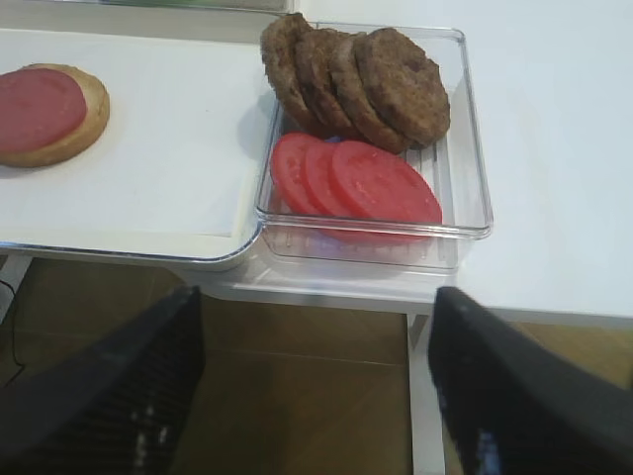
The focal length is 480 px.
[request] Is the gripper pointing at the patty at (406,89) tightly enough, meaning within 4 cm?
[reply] no
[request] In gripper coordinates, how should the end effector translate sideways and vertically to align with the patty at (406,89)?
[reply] 6.3 cm to the right, 3.0 cm up
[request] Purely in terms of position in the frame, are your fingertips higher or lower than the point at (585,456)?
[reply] higher
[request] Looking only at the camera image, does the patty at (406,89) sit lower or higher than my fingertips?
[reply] higher
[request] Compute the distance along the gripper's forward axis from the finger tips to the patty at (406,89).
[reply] ~24.4 cm
